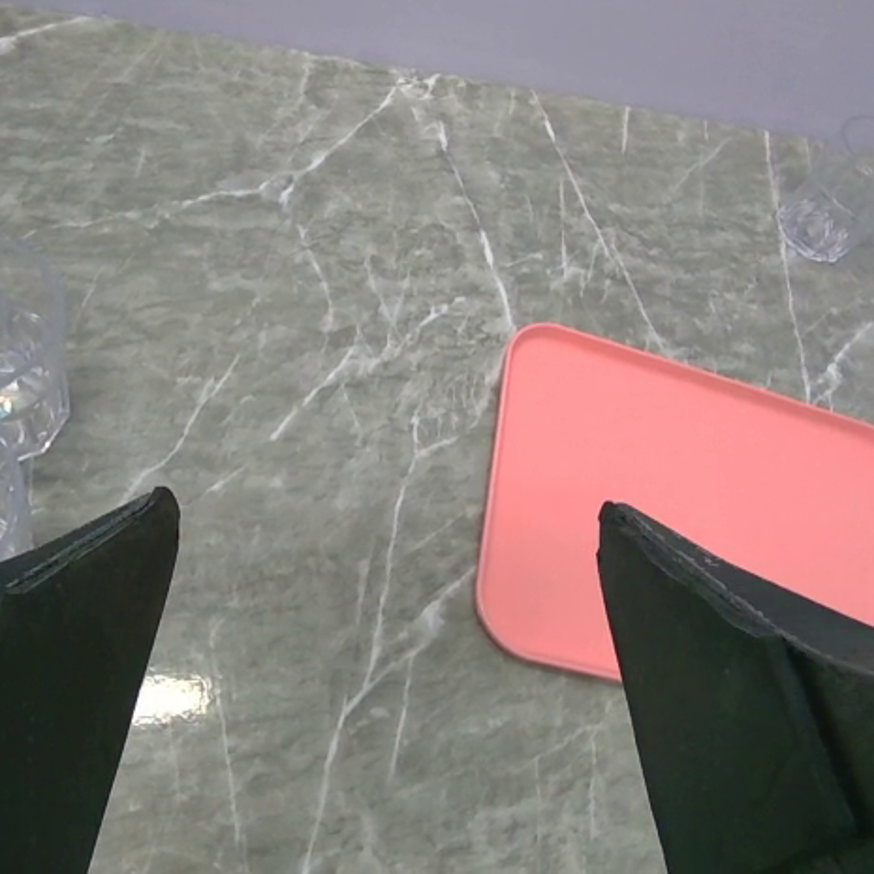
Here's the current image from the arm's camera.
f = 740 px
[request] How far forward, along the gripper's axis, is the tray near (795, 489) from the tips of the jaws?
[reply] 20.2 centimetres
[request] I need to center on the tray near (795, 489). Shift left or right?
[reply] right
